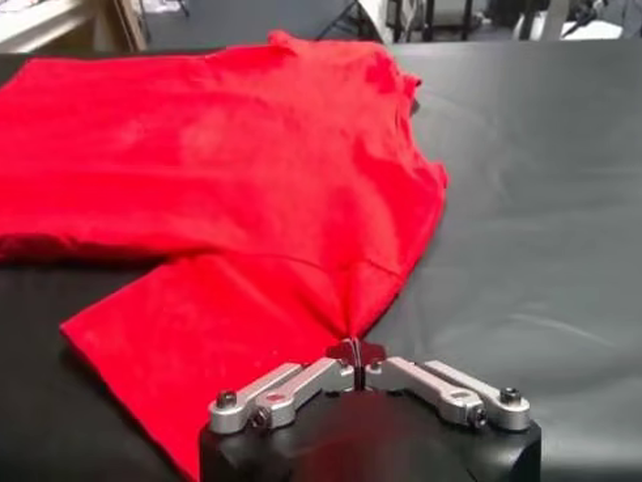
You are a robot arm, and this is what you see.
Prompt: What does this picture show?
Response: A robot gripper with silver linkages holds the edge of a red garment, which looks like a T-shirt, lying on a dark surface.

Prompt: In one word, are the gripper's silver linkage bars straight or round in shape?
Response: Straight

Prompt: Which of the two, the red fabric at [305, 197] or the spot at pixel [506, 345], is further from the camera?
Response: The red fabric at [305, 197].

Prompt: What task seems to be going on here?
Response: Folding or straightening a shirt

